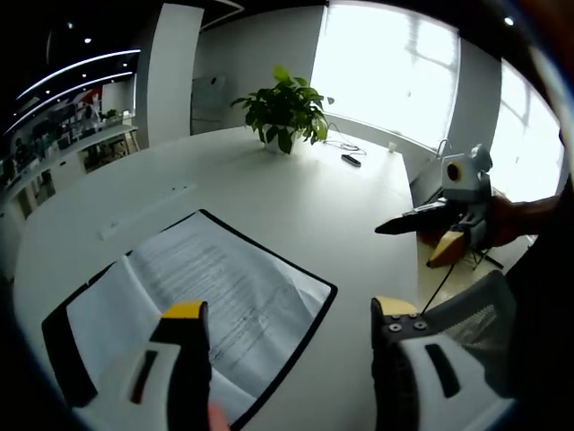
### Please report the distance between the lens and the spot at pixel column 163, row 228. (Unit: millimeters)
The depth is 319 millimeters.

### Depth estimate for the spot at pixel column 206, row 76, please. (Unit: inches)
About 96.6 inches from the camera.

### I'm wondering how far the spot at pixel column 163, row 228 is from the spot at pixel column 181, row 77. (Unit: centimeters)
Roughly 279.0 centimeters.

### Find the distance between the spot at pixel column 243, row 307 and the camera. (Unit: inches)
Its depth is about 8.5 inches.

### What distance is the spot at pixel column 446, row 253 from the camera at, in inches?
Roughly 4.8 inches.

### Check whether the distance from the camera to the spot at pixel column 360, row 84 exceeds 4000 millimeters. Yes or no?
no

